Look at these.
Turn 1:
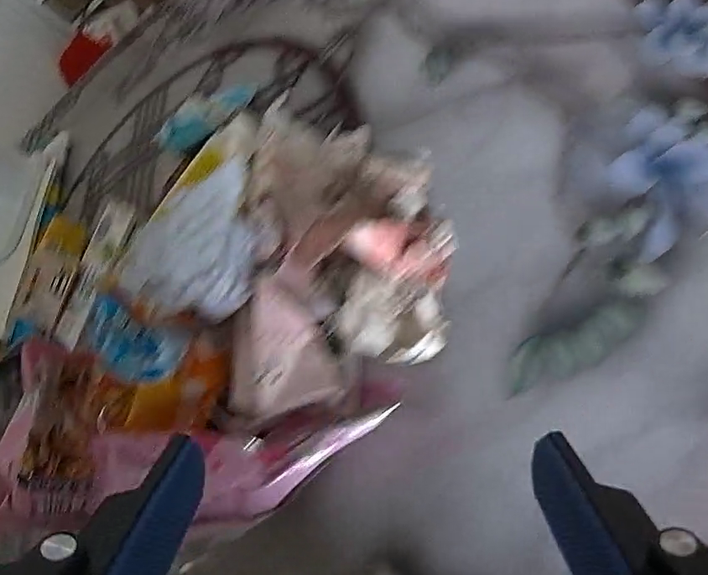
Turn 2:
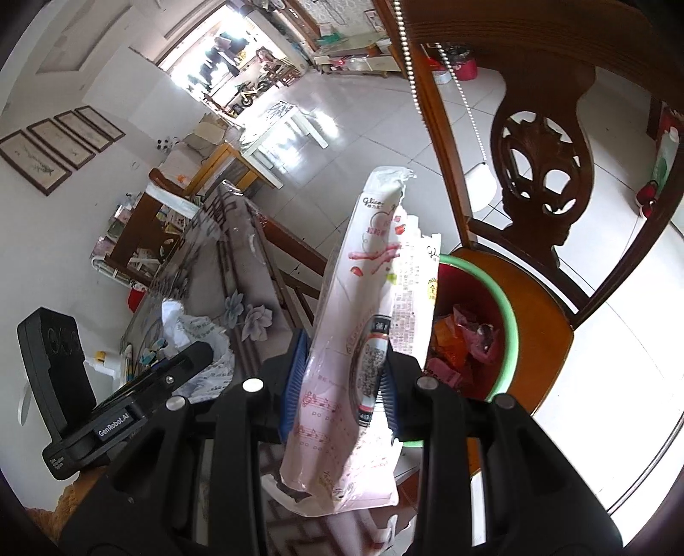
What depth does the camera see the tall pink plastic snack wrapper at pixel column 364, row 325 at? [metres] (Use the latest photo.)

approximately 0.102 m

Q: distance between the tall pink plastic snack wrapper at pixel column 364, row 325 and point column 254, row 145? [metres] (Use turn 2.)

approximately 2.052 m

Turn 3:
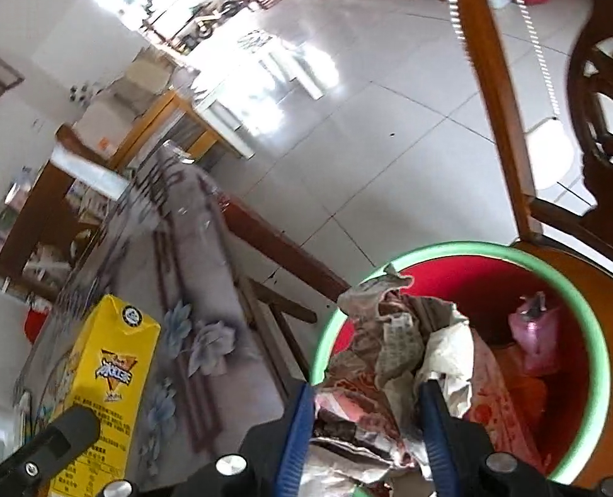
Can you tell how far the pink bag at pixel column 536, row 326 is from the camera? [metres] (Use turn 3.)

approximately 0.253 m

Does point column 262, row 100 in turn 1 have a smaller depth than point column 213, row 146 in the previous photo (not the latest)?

yes

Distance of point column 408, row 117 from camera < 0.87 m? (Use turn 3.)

no

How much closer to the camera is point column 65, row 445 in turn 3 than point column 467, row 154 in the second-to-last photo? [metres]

1.047 m

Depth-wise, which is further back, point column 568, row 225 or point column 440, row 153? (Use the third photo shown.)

point column 440, row 153

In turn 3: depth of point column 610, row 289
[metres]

approximately 0.422 m

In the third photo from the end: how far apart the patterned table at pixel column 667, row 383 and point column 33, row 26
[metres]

approximately 1.267 m

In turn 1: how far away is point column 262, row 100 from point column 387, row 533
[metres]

approximately 0.308 m

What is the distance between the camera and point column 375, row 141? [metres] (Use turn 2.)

approximately 1.640 m

